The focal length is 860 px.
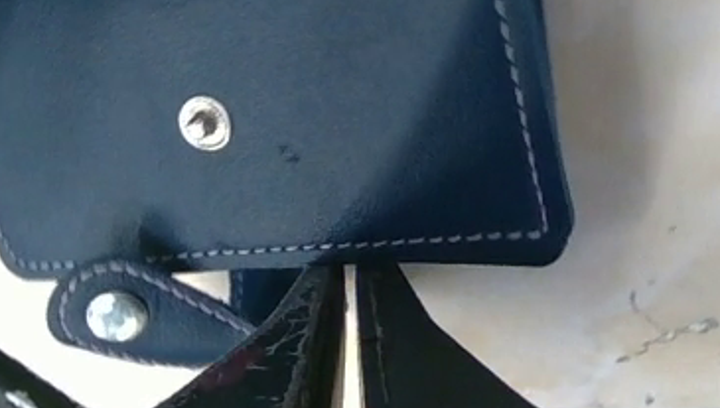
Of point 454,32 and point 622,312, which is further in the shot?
point 622,312

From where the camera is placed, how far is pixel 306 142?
0.423ft

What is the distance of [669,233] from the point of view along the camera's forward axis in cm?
13.1

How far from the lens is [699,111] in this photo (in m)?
0.123

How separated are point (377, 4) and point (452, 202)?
1.19 inches

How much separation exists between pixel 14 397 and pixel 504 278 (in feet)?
0.406

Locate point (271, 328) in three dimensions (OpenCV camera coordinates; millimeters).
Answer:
(-11, 15, 108)

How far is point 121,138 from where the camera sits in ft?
0.459

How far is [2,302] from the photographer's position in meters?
0.193

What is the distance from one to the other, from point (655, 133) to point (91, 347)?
0.106 m

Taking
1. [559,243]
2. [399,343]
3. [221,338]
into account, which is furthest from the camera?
[221,338]

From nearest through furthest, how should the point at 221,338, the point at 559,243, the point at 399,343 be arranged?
the point at 399,343 → the point at 559,243 → the point at 221,338

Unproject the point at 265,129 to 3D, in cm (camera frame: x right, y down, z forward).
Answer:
(-1.4, -1.2, 13.1)

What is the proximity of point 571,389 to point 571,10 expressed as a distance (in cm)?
6.6

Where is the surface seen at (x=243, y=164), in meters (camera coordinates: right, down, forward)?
(-0.018, -0.006, 0.134)

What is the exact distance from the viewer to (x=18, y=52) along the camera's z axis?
0.458ft

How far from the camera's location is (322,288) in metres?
0.125

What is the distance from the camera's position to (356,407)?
16.4cm

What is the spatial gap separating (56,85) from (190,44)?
0.089ft

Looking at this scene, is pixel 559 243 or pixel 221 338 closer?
pixel 559 243

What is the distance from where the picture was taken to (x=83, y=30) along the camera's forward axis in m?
0.134

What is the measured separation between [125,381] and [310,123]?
9.1 cm

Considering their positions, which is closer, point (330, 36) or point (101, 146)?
point (330, 36)
